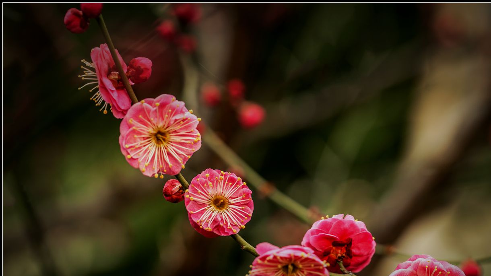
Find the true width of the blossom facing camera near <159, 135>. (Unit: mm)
25 mm.

